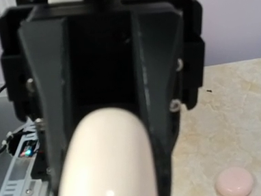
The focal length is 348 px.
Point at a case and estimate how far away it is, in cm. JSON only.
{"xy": [106, 163], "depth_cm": 7.5}
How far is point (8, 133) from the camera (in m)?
0.641
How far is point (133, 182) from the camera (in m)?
0.072
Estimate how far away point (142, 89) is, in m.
0.120
